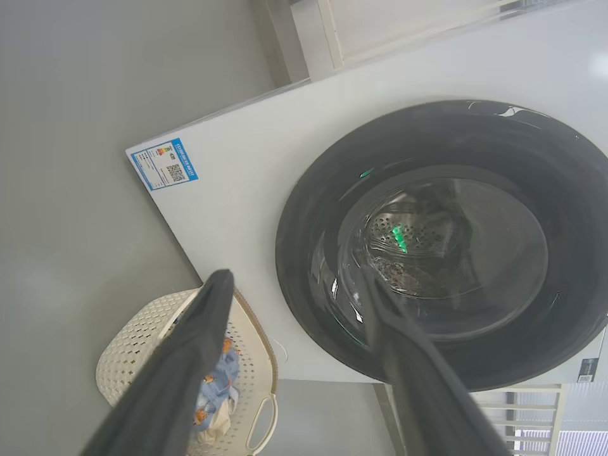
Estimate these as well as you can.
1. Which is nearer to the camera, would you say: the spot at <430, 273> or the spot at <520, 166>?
spot at <520, 166>
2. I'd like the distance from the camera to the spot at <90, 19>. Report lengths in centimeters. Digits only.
47
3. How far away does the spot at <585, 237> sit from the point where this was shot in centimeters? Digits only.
36
